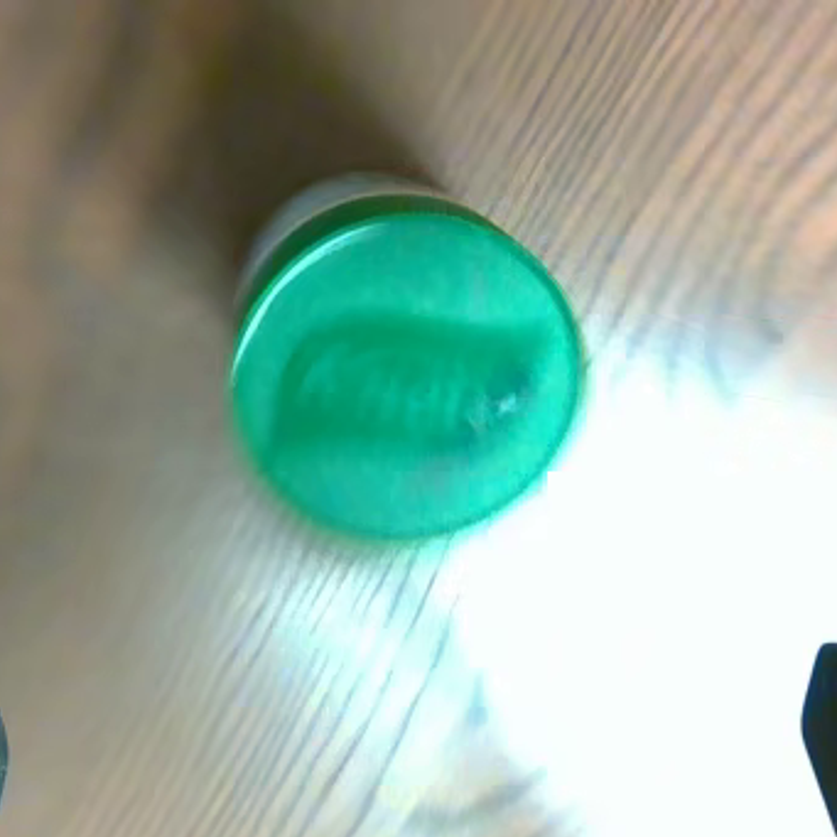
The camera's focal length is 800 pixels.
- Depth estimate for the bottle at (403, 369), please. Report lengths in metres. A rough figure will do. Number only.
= 0.15
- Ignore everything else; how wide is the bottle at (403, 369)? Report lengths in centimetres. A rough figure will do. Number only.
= 7
